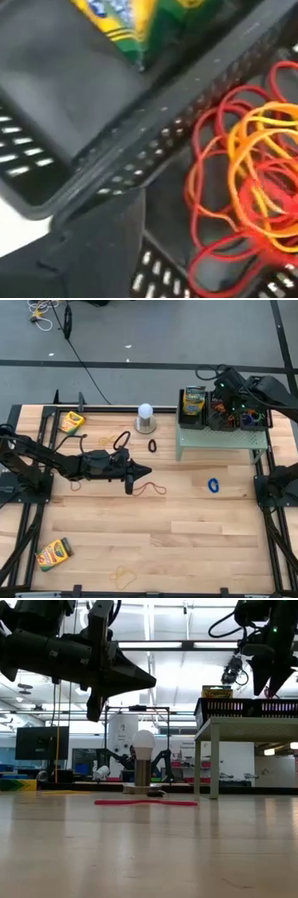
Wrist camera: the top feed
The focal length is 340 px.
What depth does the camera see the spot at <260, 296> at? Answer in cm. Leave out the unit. 16.9
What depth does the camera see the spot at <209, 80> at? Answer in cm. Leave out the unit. 12.9
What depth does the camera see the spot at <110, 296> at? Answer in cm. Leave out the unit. 8.3
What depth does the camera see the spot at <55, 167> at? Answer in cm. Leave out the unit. 16.9
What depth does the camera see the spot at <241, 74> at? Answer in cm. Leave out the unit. 16.6
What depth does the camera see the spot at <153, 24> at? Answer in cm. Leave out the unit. 13.8
